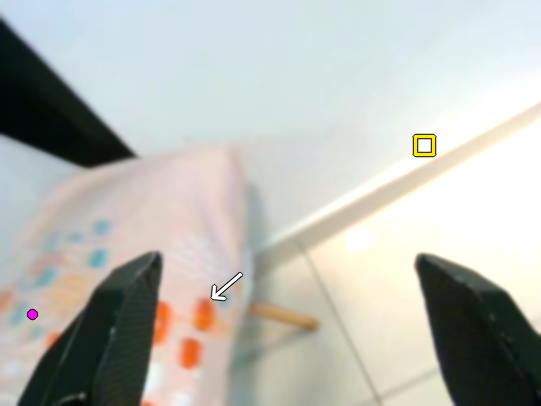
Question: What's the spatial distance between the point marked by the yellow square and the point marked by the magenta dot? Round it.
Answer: 80 cm

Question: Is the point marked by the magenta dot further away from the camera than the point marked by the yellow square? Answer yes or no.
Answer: no

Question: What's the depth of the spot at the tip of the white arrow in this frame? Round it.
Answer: 43 cm

